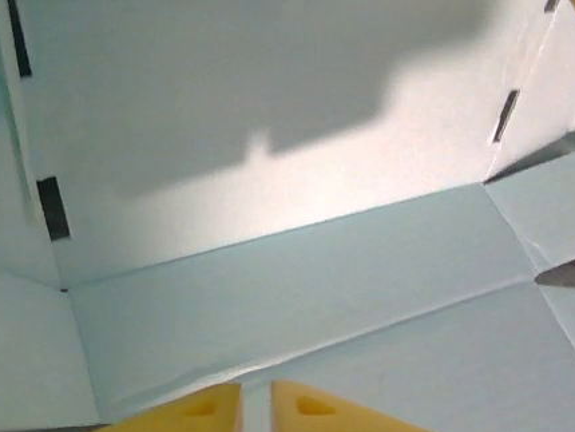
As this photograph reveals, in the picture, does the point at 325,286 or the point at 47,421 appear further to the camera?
the point at 325,286

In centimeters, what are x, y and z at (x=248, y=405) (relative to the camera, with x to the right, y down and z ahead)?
(-1.1, 5.1, 14.0)

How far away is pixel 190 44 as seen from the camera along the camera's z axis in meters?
0.112

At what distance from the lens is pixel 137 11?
10.2 cm

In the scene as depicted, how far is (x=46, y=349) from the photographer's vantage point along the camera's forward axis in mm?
130

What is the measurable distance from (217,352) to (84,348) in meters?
0.036

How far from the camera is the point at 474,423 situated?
0.154 meters

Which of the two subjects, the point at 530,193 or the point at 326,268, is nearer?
the point at 326,268

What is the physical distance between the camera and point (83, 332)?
140 millimetres

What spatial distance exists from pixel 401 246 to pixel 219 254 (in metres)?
0.061

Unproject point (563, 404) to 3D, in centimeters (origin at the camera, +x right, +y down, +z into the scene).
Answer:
(8.3, 5.7, 16.4)

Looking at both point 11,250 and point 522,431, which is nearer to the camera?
point 11,250

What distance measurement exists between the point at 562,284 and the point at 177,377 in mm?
134

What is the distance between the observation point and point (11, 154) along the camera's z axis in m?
0.111

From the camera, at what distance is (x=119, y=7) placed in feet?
0.328

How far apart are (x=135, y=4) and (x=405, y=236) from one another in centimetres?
11.6

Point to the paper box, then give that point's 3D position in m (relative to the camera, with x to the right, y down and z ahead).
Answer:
(253, 94), at (-0.008, -0.030, 0.128)

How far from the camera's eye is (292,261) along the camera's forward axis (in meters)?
0.165
